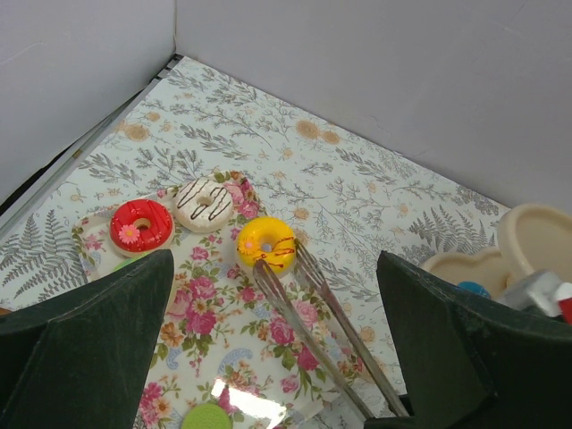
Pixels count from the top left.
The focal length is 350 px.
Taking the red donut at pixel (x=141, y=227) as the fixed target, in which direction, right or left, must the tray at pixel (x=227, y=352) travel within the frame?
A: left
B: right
A: left
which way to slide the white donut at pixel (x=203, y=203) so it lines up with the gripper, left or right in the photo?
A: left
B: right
B: right
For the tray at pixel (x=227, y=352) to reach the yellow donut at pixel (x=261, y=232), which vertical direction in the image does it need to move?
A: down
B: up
B: up
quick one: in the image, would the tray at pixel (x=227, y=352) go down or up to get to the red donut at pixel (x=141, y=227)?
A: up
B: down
A: up
